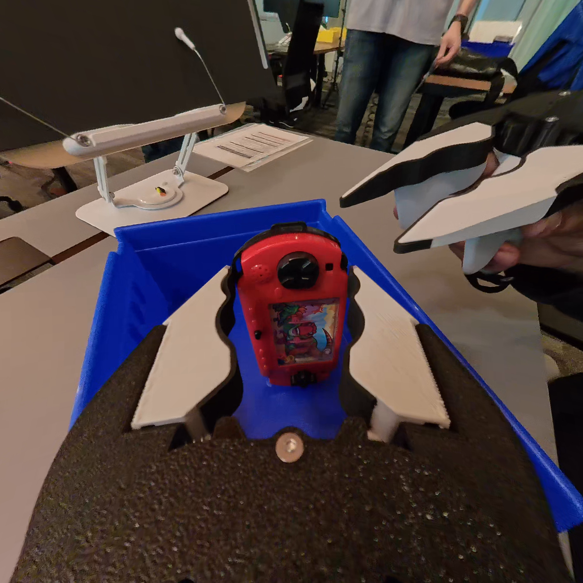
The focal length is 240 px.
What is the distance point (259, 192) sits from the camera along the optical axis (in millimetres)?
485

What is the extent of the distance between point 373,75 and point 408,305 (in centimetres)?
155.0

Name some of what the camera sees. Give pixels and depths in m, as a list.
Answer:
- red handheld toy game [291,302]: 0.146 m
- blue plastic bin [189,240]: 0.251 m
- printed sheet [252,145]: 0.651 m
- person [388,79]: 1.237 m

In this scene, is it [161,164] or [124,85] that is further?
[161,164]

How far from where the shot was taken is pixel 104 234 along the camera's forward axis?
38.0 centimetres

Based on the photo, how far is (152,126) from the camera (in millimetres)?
298

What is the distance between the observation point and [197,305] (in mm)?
101

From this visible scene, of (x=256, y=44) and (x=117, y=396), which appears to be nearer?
(x=117, y=396)

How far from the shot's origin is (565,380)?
259 millimetres

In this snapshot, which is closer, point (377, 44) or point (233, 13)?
point (233, 13)

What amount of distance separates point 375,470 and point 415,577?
14 millimetres

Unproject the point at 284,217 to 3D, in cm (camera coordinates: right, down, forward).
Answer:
(-0.7, -8.2, 27.1)

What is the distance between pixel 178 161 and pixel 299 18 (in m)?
1.958

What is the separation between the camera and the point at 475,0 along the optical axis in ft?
3.323

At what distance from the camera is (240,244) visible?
274 mm

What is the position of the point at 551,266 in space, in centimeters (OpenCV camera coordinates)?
(19.6, -1.9, 18.4)

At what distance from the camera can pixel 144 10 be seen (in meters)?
0.284

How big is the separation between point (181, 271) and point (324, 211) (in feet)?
0.565
